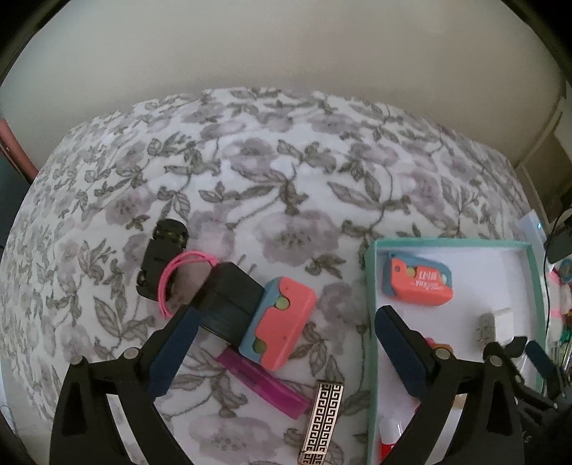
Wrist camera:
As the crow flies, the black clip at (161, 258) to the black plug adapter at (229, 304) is 3 inches.
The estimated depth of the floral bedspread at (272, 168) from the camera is 9 inches.
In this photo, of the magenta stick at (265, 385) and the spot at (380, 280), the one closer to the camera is the magenta stick at (265, 385).
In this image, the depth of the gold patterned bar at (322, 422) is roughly 5 inches.
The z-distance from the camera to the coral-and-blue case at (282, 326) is 6 inches.
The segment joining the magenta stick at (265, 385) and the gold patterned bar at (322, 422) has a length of 2 inches.
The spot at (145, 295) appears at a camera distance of 6 inches.
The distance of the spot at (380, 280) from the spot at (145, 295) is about 8 inches.
